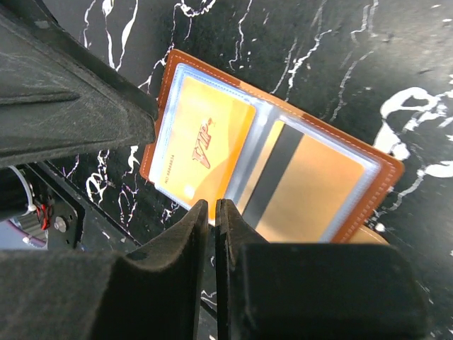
[request] Still short of the flat orange plastic card at x=205, y=145 after the jaws advance 4in straight ahead?
[1] No
[2] Yes
[reply] [1]
